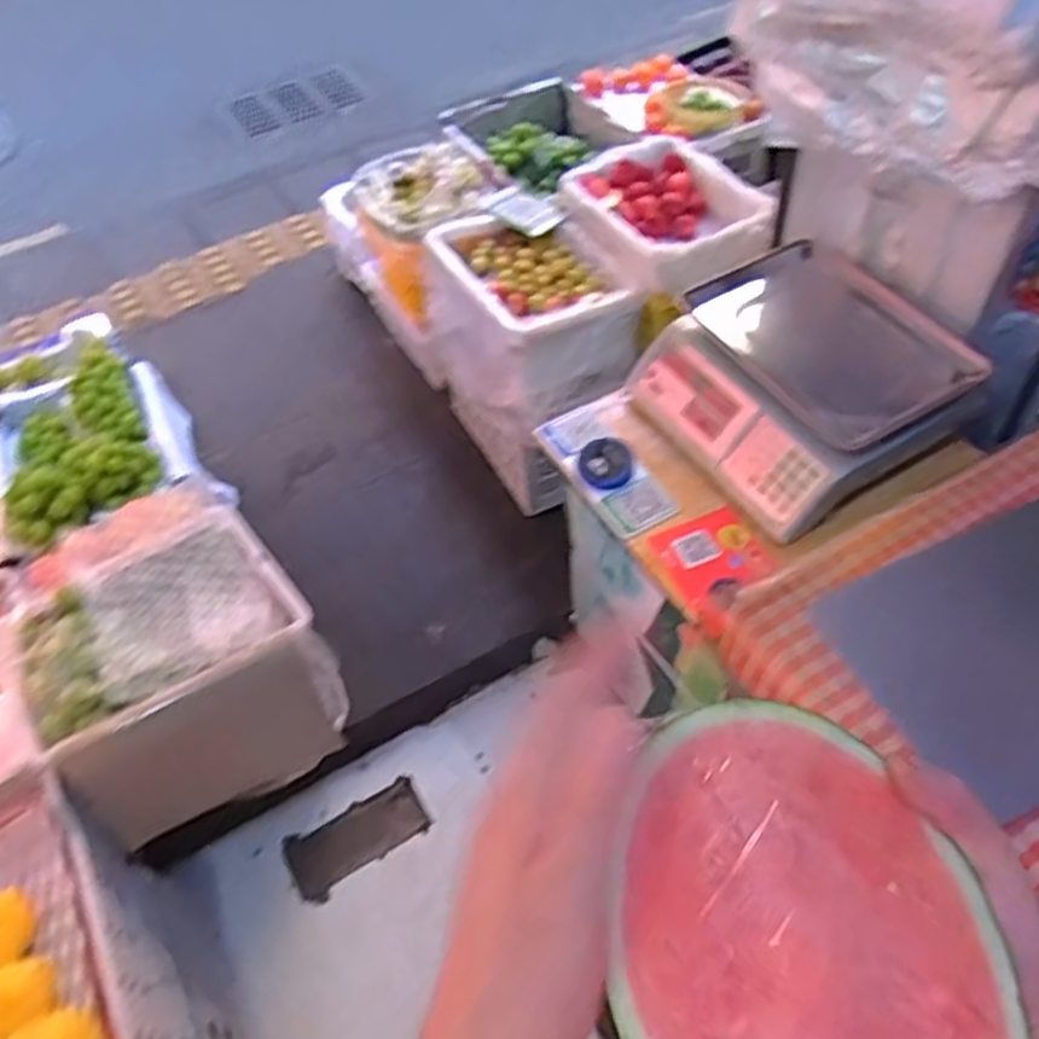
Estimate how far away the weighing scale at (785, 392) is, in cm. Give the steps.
Opposite edges: (707, 283), (899, 466)
True size ≈ 34.7 cm
Size in the image = √((899 − 707)² + (466 − 283)²) = 265 px
Focal length ≈ 860 px
Distance = focal length × true size / size in the image = 860 × 34.7 / 265 = 112.6 cm
